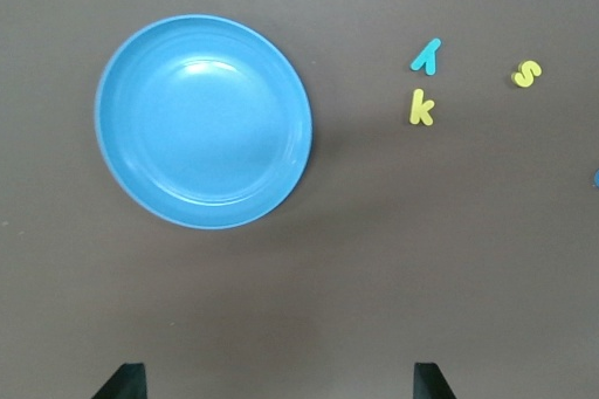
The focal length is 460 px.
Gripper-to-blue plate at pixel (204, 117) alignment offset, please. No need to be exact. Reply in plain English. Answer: Slide 0.09 meters to the left and 0.12 meters up.
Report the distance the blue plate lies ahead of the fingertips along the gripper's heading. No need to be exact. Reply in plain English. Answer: 0.28 meters in the pointing direction.
